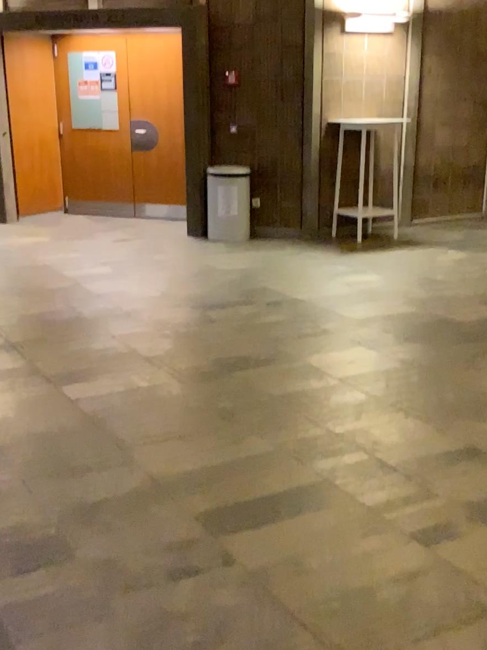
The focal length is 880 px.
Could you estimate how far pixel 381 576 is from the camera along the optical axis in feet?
9.06

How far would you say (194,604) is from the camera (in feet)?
8.57

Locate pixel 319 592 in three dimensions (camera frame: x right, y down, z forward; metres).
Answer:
(0.23, 0.82, 2.67)

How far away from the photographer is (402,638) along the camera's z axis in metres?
2.44

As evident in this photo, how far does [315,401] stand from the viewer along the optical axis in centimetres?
430

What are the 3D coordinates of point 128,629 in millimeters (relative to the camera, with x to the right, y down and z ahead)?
(-330, 872, 2493)

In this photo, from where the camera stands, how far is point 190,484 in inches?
135

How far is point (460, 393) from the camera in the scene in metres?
4.38

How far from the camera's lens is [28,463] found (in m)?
3.61

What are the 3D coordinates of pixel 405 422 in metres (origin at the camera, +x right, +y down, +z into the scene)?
(0.75, 0.45, 4.03)

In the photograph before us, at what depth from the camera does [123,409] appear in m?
4.19

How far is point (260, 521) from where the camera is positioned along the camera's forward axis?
312 cm
